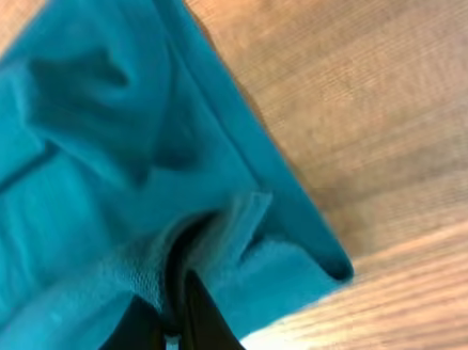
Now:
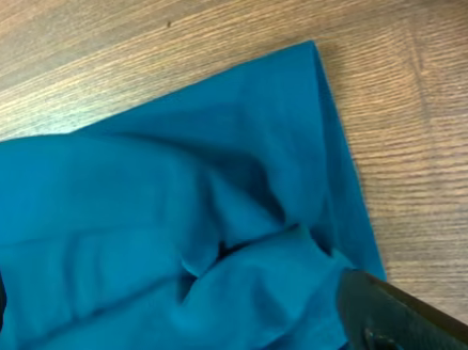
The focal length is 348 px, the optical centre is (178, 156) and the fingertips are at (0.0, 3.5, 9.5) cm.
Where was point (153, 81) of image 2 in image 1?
[15, 24]
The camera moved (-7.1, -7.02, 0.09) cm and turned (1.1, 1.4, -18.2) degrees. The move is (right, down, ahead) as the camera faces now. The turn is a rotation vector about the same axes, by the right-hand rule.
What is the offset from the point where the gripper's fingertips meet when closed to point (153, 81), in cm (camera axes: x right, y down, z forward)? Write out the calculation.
Match in image 1: (15, 24)
Lens distortion: small
Without the rotation = (15, 24) rotated by (-1.1, -1.4, 18.2) degrees = (55, -15)
Disparity in x = 55 − 153 = -98 px
Pixels from centre = 55 − 178 = -123 px
Depth = (focal length × move right − pixels from centre × move ahead) ÷ disparity = (348 × (-7.1) − (-123) × 0.09) ÷ (-98) = (-2470.8 − (-11.07)) ÷ (-98) = -2459.73 ÷ (-98) = 25.1 cm
Right of the camera = (x − centre x) × depth ÷ focal length = (153 − 178) × 25.1 ÷ 348 = -1.8 cm
Down from the camera = (y − centre y) × depth ÷ focal length = (81 − 156) × 25.1 ÷ 348 = -5.4 cm
From the fingertips = (right, down, depth) − fingertips = (-1.8, -5.4, 25.1) − (0.0, 3.5, 9.5) = (-1.8, -8.9, 15.6) cm
Between the fingers? no
